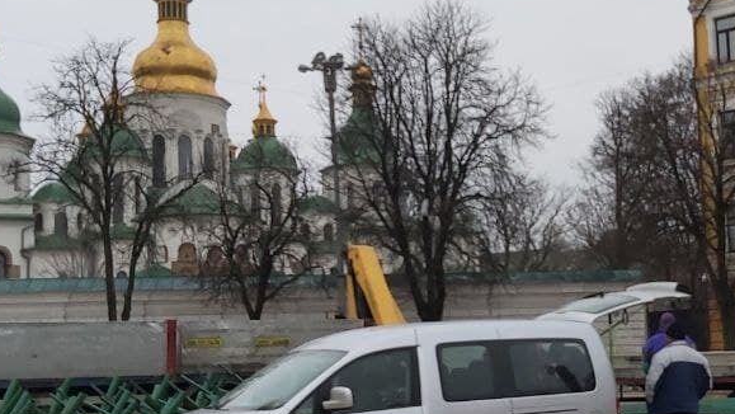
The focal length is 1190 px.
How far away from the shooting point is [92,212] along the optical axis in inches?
1702

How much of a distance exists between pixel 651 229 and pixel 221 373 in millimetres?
25481

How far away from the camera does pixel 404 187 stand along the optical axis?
42037 millimetres

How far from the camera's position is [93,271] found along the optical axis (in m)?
59.1

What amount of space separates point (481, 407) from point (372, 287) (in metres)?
16.3

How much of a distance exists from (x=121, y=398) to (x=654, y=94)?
107ft

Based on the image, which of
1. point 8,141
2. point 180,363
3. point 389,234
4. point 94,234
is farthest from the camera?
point 8,141

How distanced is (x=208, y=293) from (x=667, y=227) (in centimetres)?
1714

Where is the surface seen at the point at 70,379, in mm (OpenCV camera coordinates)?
(-4671, 2749, 19740)

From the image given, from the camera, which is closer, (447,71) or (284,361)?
(284,361)

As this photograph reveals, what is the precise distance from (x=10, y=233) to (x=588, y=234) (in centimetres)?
3330

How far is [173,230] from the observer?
59330mm

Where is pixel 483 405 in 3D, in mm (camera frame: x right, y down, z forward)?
(1068, 1843, 10965)

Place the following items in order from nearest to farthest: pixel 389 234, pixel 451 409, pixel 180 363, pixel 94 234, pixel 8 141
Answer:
1. pixel 451 409
2. pixel 180 363
3. pixel 389 234
4. pixel 94 234
5. pixel 8 141

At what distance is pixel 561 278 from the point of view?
4396 centimetres

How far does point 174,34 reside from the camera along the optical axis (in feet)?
230

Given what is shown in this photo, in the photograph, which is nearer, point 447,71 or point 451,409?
point 451,409

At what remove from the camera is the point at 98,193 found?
139 ft

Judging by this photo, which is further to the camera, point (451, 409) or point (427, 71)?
point (427, 71)

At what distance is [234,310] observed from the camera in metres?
45.5

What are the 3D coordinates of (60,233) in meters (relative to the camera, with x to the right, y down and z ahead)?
(-17.18, 1.51, 70.51)

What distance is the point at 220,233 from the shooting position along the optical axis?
4678cm

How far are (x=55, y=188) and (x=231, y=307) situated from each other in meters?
28.6
